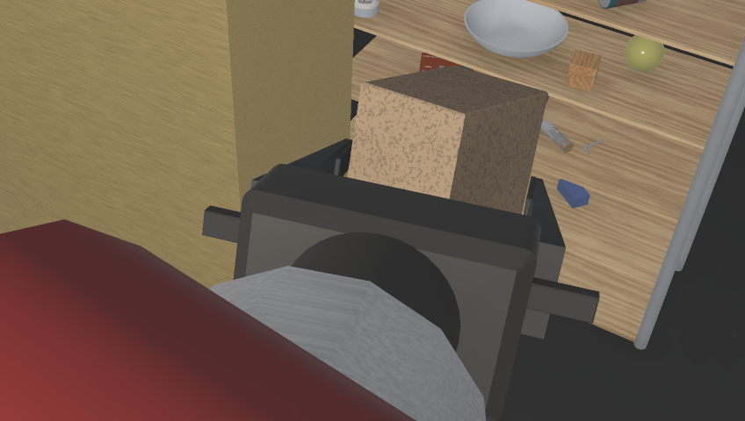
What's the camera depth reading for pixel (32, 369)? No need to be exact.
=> 125 millimeters
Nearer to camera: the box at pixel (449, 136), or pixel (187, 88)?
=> the box at pixel (449, 136)
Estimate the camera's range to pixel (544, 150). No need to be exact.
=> 1502 millimeters
